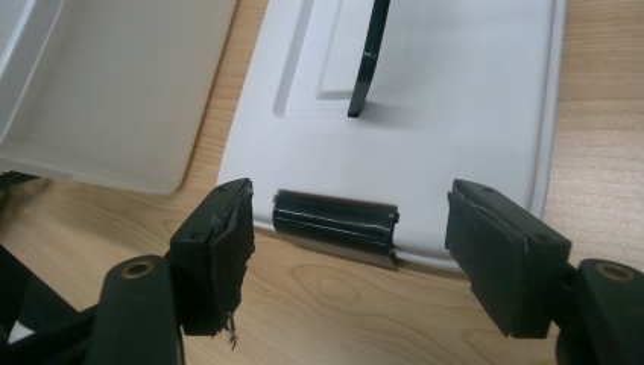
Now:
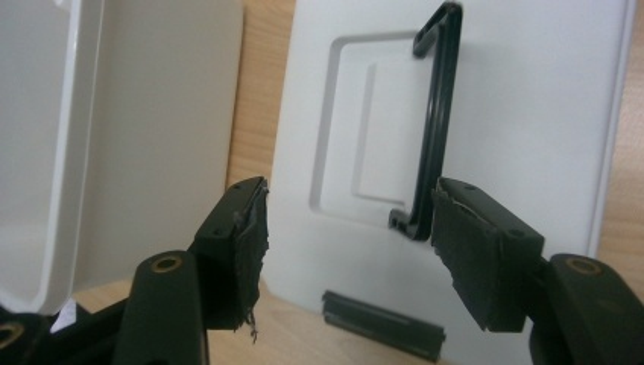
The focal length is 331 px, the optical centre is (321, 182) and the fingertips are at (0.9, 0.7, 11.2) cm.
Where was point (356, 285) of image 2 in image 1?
[308, 179]
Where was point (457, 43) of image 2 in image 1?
out of view
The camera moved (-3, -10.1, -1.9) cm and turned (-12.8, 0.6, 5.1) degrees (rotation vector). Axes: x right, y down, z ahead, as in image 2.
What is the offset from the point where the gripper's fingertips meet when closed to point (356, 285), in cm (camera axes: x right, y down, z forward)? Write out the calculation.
In image 1: (308, 179)
Lens distortion: small
Without the rotation = (308, 179) rotated by (12.8, -0.6, -5.1) degrees = (301, 105)
Shift in y = 105 - 285 = -180 px
Pixels from centre = 105 - 182 = -77 px
Depth = (focal length * move down - pixels from centre * move ahead) / shift = (331 * (-10.1) - (-77) * (-1.9)) / (-180) = (-3343.1 - 146.3) / (-180) = -3489.4 / (-180) = 19.4 cm
Right of the camera = (x - centre x) * depth / focal length = (356 - 321) * 19.4 / 331 = 2.1 cm
Down from the camera = (y - centre y) * depth / focal length = (285 - 182) * 19.4 / 331 = 6.0 cm
From the fingertips = (right, down, depth) - fingertips = (2.1, 6.0, 19.4) - (0.9, 0.7, 11.2) = (1.2, 5.3, 8.2) cm
Would the fingertips close on that exact spot? no
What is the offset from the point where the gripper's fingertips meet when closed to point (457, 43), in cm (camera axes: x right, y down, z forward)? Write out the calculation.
In image 1: out of view, so can't triangulate
Estimated depth ~ 13.7 cm
Right of the camera = (x - centre x) * depth / focal length = (457 - 321) * 13.7 / 331 = 5.6 cm
Down from the camera = (y - centre y) * depth / focal length = (43 - 182) * 13.7 / 331 = -5.8 cm
From the fingertips = (right, down, depth) - fingertips = (5.6, -5.8, 13.7) - (0.9, 0.7, 11.2) = (4.7, -6.5, 2.5) cm
Would the fingertips close on that exact spot? no
